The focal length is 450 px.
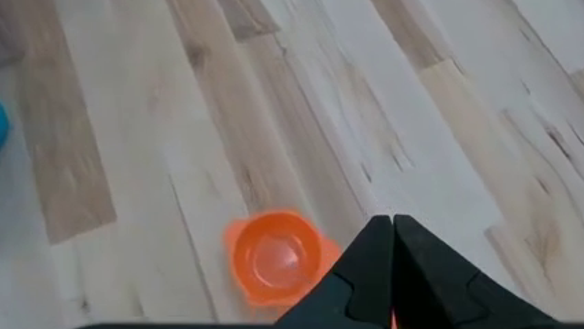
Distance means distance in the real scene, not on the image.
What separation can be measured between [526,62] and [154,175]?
0.334m

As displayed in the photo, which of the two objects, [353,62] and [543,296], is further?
[353,62]

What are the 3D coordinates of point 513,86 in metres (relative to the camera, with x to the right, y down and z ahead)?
(0.196, -0.070, 0.369)

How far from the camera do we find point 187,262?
0.323 m

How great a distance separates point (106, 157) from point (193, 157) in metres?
0.065

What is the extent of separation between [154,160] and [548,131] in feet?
1.061

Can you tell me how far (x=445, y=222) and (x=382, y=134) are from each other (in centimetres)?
8.7

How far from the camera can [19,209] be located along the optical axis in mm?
344

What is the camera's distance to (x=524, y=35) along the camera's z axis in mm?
391

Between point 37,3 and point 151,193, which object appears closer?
point 151,193

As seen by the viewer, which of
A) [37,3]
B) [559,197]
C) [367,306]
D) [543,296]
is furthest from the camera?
[37,3]

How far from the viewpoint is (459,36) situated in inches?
15.45

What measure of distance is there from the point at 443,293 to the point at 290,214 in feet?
0.784

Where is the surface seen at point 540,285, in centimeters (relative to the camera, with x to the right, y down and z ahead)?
(18.2, 8.9, 30.2)

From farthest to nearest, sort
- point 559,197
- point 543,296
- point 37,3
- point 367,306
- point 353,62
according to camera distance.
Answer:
1. point 37,3
2. point 353,62
3. point 559,197
4. point 543,296
5. point 367,306

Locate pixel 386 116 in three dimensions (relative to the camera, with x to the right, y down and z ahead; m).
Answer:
(0.080, -0.040, 0.363)

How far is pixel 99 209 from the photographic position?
1.121 ft

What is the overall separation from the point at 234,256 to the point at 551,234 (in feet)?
0.776

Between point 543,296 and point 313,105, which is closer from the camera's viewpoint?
point 543,296

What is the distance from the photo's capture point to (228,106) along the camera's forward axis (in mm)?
372

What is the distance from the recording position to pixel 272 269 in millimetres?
309

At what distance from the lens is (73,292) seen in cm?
31.9

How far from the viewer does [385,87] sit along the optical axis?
0.373m
